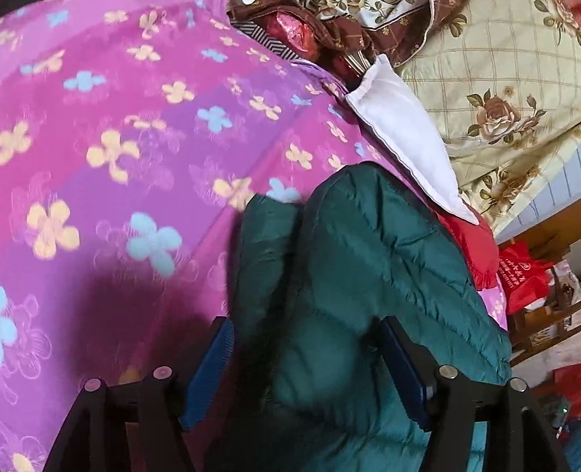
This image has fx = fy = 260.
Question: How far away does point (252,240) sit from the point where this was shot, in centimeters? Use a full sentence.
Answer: Along the camera's viewing axis, point (252,240) is 15.5 cm out.

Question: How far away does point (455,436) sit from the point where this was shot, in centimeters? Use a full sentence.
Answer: Along the camera's viewing axis, point (455,436) is 3.9 cm out.

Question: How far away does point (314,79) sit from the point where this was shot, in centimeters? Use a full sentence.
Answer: Along the camera's viewing axis, point (314,79) is 50.7 cm out.

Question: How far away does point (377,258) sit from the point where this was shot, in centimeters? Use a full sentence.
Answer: Along the camera's viewing axis, point (377,258) is 14.5 cm out.

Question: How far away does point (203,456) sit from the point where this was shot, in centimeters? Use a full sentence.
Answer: Along the camera's viewing axis, point (203,456) is 9.9 cm out.

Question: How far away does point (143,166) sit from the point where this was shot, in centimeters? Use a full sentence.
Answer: Along the camera's viewing axis, point (143,166) is 16.5 cm out.

